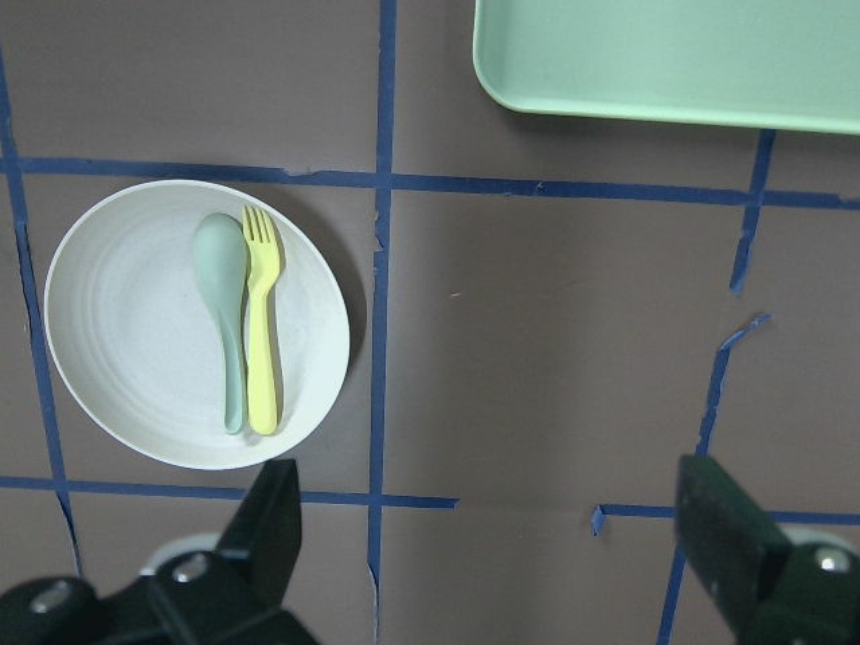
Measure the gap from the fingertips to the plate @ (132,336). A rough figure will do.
Distance is 36 centimeters.
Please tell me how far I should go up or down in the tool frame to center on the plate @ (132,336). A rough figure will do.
Move 3 centimeters down.
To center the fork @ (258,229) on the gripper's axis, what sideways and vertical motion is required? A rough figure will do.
Jog 14 centimeters left and 5 centimeters up.
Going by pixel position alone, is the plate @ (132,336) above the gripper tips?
Yes.
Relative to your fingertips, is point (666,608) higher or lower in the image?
Point (666,608) is lower in the image.
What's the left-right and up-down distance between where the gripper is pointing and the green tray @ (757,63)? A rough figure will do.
Approximately 17 centimeters right and 15 centimeters up.
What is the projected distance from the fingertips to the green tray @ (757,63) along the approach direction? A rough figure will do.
Around 26 centimeters forward.
